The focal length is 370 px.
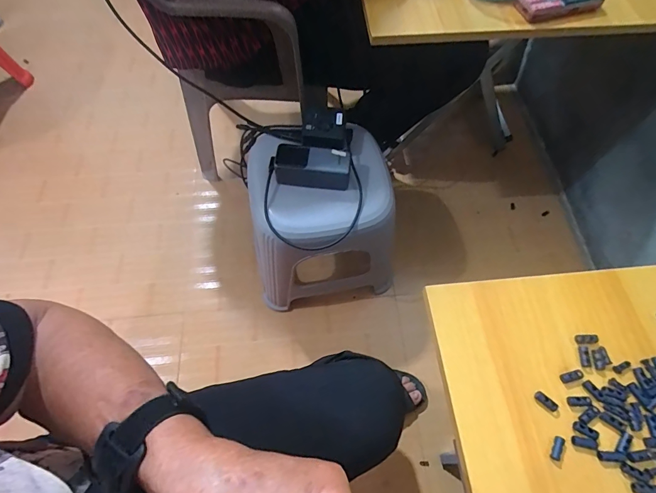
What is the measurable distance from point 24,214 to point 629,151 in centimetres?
147.4

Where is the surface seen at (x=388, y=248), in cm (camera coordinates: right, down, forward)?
(12.6, 0.3, 77.7)

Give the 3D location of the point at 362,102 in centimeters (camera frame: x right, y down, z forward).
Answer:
(8.1, -33.3, 85.7)

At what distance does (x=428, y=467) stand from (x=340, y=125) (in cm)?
68.0

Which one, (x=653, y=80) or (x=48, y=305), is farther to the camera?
(x=653, y=80)

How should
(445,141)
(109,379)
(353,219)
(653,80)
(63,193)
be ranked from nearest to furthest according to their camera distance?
(109,379) < (353,219) < (653,80) < (63,193) < (445,141)

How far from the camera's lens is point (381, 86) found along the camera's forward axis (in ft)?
2.698

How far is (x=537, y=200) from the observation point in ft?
3.357

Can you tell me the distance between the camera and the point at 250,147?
78.4 cm

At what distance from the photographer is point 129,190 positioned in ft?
3.324

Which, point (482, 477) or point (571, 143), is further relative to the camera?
point (571, 143)

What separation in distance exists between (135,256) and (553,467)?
906 mm

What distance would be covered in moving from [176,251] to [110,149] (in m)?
0.482

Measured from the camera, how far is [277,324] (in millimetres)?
862

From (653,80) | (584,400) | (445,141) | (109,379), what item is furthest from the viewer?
(445,141)

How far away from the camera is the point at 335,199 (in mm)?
662

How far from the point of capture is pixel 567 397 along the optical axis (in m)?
0.324

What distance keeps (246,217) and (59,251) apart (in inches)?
18.49

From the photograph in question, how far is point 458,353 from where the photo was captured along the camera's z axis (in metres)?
0.343

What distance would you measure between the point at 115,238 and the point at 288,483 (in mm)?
927

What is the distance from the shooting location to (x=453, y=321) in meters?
0.354

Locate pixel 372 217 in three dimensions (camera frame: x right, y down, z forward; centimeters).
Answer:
(7.7, -5.1, 64.4)
